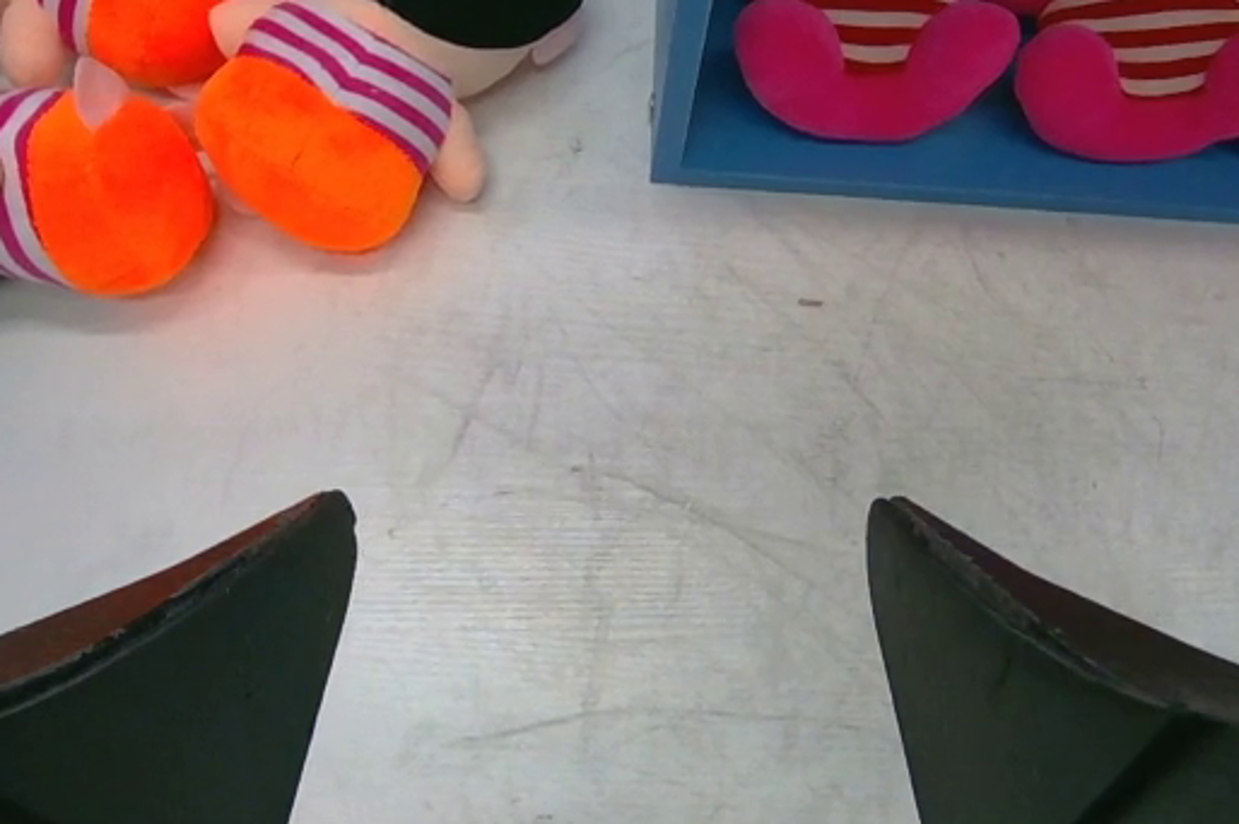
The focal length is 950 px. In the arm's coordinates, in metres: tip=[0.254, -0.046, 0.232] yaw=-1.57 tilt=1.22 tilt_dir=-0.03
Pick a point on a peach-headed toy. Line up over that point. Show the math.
Peach-headed toy: at (75, 189)
Spot straight below the gripper: (591, 641)
Gap right in the image ≈ -0.179 m
Gap up in the image ≈ 0.137 m
Image right, in the arm's axes = (cos(yaw), sin(yaw)) = (cos(-1.57), sin(-1.57)) = (0.001, -1.000)
Image up, in the arm's axes = (-sin(yaw), cos(yaw)) = (1.000, 0.001)
Move = gap right * image right + gap up * image up = -0.179 * (0.001, -1.000) + 0.137 * (1.000, 0.001) = (0.137, 0.179) m
Goal = tip + move = (0.254, -0.046) + (0.137, 0.179) = (0.391, 0.133) m
Length of the move = sqrt(0.137^2 + 0.179^2) = 0.225 m
Already lined up (within 0.02 m)? 0.225 >= 0.02, so no
